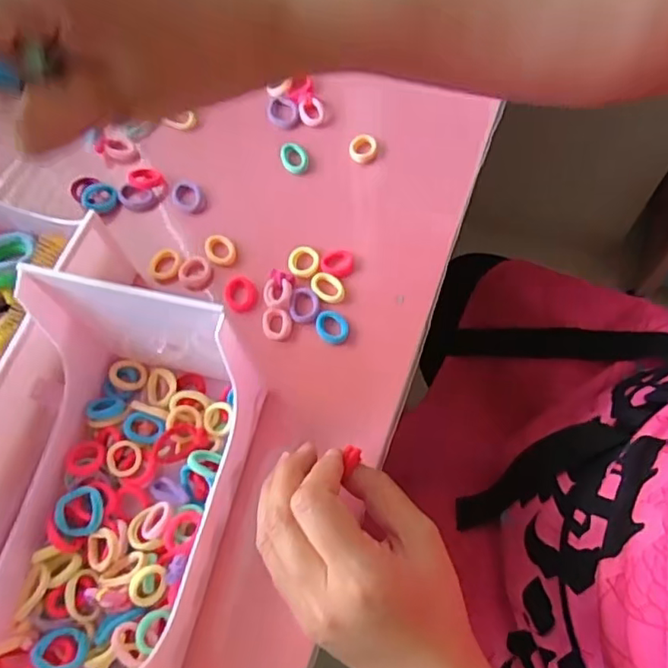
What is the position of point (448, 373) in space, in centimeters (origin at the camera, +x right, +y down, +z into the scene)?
(14.0, 5.1, 68.9)

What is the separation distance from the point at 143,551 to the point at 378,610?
0.429ft

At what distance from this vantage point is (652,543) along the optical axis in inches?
11.40

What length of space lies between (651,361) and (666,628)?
0.846ft

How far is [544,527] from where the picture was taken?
1.325 ft

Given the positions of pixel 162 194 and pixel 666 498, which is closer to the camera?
pixel 666 498

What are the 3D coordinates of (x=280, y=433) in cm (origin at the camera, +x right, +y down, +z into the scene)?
(-2.9, 5.9, 33.5)

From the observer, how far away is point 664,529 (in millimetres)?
286

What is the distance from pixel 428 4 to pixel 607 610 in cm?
31.7

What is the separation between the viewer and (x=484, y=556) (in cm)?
46.7

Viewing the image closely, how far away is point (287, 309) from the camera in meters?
0.36

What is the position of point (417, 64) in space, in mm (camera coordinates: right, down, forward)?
(39, -113, 274)

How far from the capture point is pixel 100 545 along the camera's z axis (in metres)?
0.30

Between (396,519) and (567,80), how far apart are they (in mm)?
219

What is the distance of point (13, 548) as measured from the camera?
290 mm

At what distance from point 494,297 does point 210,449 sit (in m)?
0.41

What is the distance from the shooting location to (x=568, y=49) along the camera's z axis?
270 mm

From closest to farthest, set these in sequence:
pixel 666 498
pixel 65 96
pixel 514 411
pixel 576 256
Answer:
pixel 65 96
pixel 666 498
pixel 514 411
pixel 576 256

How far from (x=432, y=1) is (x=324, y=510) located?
20.8cm

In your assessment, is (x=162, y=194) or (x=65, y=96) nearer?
(x=65, y=96)

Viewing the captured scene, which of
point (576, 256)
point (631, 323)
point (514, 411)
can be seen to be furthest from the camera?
point (576, 256)

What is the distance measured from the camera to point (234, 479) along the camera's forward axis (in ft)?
1.03

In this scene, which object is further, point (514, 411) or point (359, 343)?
point (514, 411)
